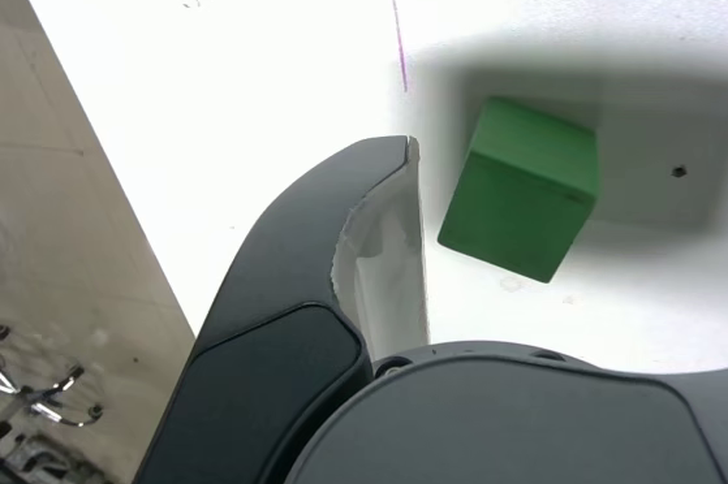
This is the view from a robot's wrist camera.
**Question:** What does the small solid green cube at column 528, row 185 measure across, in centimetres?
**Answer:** 3.9

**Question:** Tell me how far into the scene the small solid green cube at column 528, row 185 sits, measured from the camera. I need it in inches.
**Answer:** 5.9

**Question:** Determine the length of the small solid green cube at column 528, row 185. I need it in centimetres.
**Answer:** 5.5

